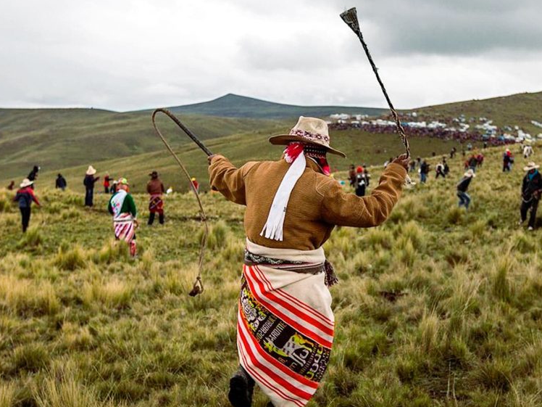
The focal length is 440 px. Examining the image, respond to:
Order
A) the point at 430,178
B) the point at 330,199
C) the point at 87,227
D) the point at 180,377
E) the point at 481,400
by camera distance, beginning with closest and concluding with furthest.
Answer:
the point at 330,199, the point at 481,400, the point at 180,377, the point at 87,227, the point at 430,178

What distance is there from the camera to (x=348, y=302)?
20.6ft

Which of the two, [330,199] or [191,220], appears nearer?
[330,199]

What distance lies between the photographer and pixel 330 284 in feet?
11.3

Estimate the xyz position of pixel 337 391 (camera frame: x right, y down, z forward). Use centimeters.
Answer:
(61, 173, 398)

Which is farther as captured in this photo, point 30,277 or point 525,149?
point 525,149

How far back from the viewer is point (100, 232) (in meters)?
14.5

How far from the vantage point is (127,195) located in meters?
11.3

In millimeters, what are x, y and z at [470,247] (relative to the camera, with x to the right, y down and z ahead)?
(4339, 961, 9323)

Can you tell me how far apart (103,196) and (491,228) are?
63.4ft

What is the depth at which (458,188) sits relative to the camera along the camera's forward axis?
1423cm

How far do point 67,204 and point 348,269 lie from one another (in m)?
15.1

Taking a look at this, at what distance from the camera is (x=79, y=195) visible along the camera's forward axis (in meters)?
21.3

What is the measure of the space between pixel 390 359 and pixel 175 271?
5.14 metres

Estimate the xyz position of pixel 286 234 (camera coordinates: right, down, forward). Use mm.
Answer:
(110, 216, 3026)

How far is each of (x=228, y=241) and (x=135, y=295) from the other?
4457 mm

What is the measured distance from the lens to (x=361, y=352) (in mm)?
4595

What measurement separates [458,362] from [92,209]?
1769 centimetres

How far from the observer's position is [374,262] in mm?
8499

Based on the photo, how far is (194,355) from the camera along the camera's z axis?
15.8 feet

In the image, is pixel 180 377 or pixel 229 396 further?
pixel 180 377

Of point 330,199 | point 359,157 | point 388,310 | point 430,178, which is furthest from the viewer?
point 359,157

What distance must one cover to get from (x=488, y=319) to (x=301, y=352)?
10.3 feet
